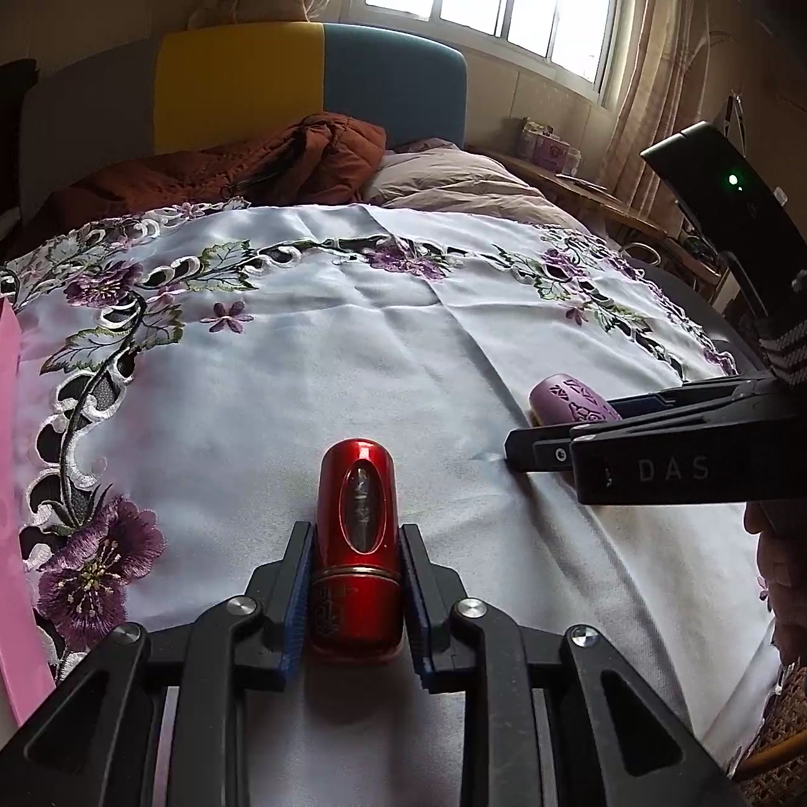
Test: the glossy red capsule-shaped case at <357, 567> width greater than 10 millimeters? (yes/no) Yes.
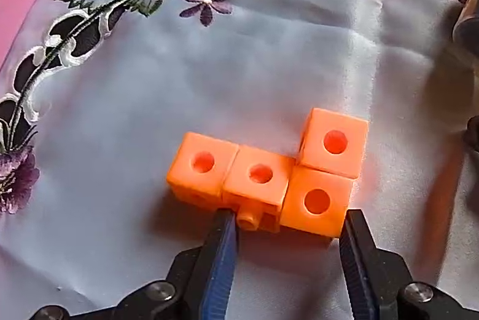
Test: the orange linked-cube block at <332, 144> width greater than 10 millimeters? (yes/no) Yes.
